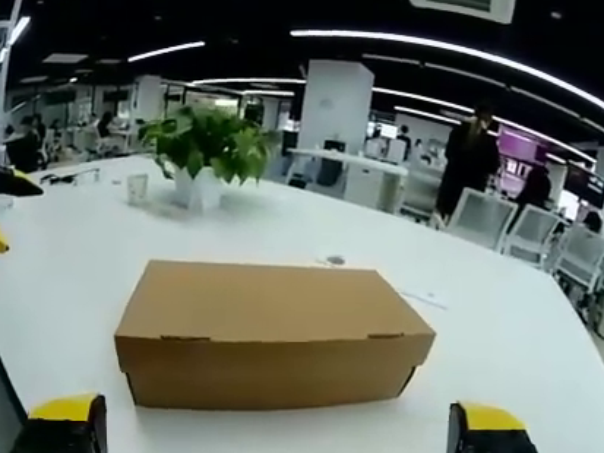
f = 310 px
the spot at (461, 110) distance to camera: 557.9 cm
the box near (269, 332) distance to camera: 24.3 cm
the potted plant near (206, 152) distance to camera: 76.4 cm
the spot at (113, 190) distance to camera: 94.9 cm
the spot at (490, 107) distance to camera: 228.5 cm
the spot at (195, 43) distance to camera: 460.2 cm
